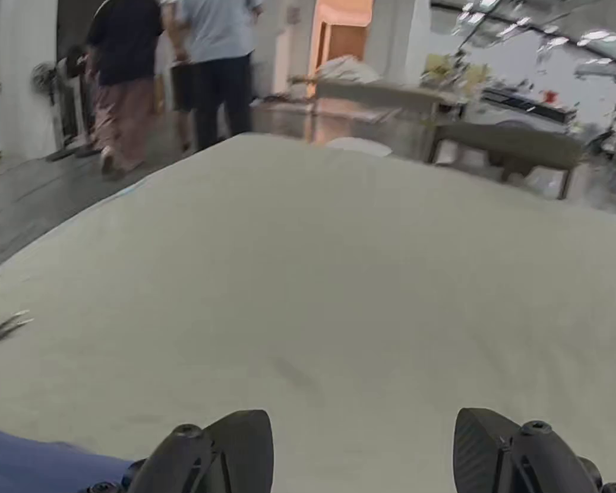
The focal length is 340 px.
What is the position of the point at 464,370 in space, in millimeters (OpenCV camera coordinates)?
(176, 142, 337)

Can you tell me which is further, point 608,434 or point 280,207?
point 280,207

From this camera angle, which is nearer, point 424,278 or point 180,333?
point 180,333

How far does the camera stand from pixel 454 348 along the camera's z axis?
36.6 centimetres

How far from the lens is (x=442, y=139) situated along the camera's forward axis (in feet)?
4.09

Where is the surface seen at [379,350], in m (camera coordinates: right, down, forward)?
(0.081, 0.121, 0.371)

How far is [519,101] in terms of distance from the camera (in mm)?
1620

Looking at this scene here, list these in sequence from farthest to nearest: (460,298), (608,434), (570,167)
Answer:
1. (570,167)
2. (460,298)
3. (608,434)

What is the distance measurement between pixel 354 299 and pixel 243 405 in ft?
0.69

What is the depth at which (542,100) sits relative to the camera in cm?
161.2

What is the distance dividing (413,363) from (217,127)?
199.2 centimetres

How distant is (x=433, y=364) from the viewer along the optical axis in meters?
0.35

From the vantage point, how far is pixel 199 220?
65.9 cm

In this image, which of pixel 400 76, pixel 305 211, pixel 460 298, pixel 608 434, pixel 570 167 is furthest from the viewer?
pixel 400 76

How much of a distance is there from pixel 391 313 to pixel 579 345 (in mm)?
277

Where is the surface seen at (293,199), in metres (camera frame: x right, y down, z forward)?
(-0.034, -0.104, 0.747)

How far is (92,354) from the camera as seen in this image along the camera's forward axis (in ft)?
1.16

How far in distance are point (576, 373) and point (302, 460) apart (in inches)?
13.64

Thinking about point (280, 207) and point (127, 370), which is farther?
point (280, 207)

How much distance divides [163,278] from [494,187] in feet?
3.08

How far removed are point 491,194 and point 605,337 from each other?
0.59 metres

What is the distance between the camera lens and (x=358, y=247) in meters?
0.57

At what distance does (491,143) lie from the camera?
104.4cm
